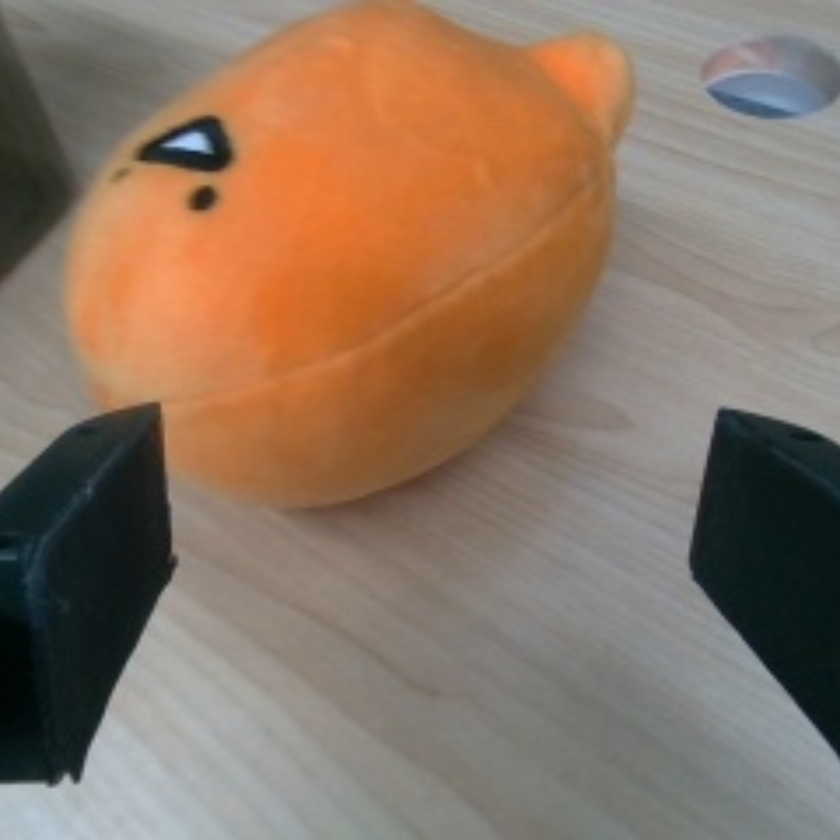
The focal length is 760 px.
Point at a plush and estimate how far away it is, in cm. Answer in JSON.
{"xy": [351, 264], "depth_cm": 14.5}
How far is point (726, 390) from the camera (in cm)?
22.1
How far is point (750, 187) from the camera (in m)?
0.26
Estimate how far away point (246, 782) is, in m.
0.19
